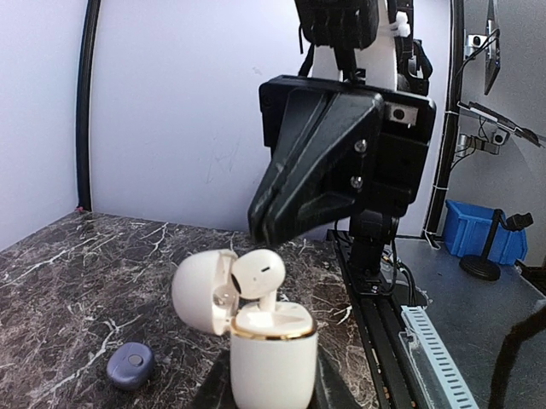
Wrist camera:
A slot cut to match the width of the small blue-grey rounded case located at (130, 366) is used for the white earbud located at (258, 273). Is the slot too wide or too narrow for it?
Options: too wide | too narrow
too wide

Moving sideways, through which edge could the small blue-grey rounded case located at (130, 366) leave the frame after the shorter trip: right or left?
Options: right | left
left

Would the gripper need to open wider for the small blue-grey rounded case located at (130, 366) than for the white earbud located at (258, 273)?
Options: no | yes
yes

